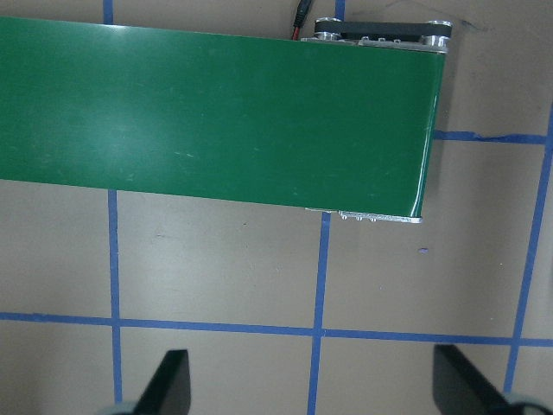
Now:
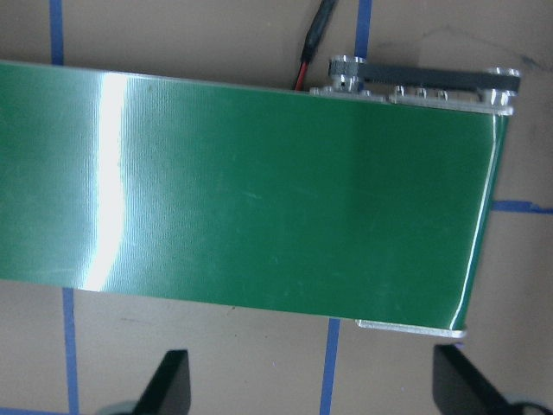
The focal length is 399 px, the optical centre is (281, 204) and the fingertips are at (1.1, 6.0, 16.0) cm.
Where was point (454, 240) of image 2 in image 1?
[408, 147]
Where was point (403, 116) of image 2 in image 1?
[364, 54]
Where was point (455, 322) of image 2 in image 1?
[414, 211]
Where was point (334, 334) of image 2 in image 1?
[325, 241]
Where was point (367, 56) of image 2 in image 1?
[344, 19]
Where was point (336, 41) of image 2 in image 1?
[321, 11]
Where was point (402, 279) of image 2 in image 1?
[370, 177]
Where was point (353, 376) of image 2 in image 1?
[341, 278]
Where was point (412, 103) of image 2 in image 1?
[373, 45]
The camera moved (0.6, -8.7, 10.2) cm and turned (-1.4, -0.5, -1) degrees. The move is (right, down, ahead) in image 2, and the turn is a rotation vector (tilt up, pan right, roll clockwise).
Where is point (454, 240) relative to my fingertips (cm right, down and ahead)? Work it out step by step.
Match in image 1: (408, 147)
Lens distortion: small
Corrected for the turn = (408, 147) rotated by (1.4, 0.5, 1) degrees = (413, 139)
Shift in y = 139 - 240 = -101 px
Pixels from centre = 139 - 204 = -65 px
Depth = (focal length * move down - pixels from centre * move ahead) / shift = (399 * (-8.7) - (-65) * 10.2) / (-101) = (-3471.3 - (-663)) / (-101) = -2808.3 / (-101) = 27.8 cm
Right of the camera = (x - centre x) * depth / focal length = (454 - 281) * 27.8 / 399 = 12.1 cm
Down from the camera = (y - centre y) * depth / focal length = (240 - 204) * 27.8 / 399 = 2.5 cm
From the fingertips = (right, down, depth) - fingertips = (12.1, 2.5, 27.8) - (1.1, 6.0, 16.0) = (11.0, -3.5, 11.8) cm
If I closed now, would that point be between the fingertips? no
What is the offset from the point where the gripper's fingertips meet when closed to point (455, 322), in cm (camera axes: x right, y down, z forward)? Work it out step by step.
Match in image 1: (414, 211)
Lens distortion: small
Corrected for the turn = (414, 211) rotated by (1.4, 0.5, 1) degrees = (418, 204)
Shift in y = 204 - 322 = -118 px
Pixels from centre = 204 - 204 = 0 px
Depth = (focal length * move down - pixels from centre * move ahead) / shift = (399 * (-8.7) - 0 * 10.2) / (-118) = (-3471.3 - 0) / (-118) = -3471.3 / (-118) = 29.4 cm
Right of the camera = (x - centre x) * depth / focal length = (455 - 281) * 29.4 / 399 = 12.8 cm
Down from the camera = (y - centre y) * depth / focal length = (322 - 204) * 29.4 / 399 = 8.7 cm
From the fingertips = (right, down, depth) - fingertips = (12.8, 8.7, 29.4) - (1.1, 6.0, 16.0) = (11.7, 2.7, 13.4) cm
If I closed now, would that point be between the fingertips? no
